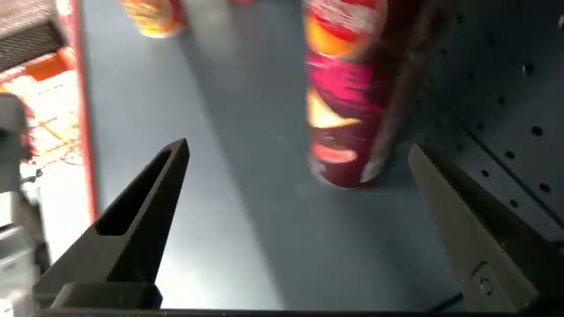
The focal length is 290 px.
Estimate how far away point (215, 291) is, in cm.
23.2
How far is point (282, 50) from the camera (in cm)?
37.3
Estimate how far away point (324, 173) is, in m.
0.25
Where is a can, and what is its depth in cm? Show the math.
Pixel: (157, 16)
Endpoints: (132, 18), (185, 18)
Size in the image = 185 - 132 = 53 px
True size: about 6.3 cm
Depth = focal length * true size / size in the image = 290 * 6.3 / 53 = 34.5 cm
